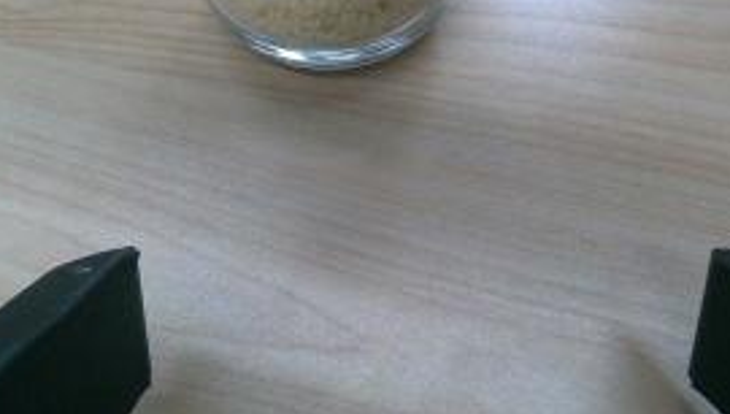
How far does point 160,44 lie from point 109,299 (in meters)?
0.085

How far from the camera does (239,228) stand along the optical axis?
116 millimetres

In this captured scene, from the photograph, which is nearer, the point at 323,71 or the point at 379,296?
the point at 379,296

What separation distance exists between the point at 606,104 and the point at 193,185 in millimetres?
91

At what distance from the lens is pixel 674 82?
0.439 ft

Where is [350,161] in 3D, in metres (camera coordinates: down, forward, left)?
(-0.010, 0.124, 0.003)

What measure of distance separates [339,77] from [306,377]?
68 millimetres

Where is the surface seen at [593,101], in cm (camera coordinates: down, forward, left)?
(-2.3, 13.1, -5.1)

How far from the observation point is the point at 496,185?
120 millimetres

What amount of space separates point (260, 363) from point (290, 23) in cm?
6.5

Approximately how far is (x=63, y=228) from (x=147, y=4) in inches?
2.50

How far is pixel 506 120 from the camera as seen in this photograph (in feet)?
0.422

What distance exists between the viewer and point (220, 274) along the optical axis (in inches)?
4.38

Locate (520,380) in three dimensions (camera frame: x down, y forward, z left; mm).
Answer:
(30, 100, -27)

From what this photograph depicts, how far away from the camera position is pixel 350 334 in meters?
0.105

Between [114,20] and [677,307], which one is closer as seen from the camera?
[677,307]

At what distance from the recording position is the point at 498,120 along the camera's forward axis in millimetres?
129

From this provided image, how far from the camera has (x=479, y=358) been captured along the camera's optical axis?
0.336ft

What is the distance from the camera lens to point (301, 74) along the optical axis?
13.6 centimetres
